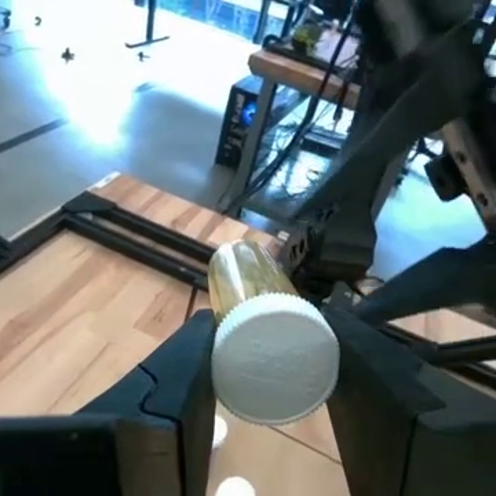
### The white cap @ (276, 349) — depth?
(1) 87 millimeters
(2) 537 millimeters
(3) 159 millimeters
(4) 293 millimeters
1

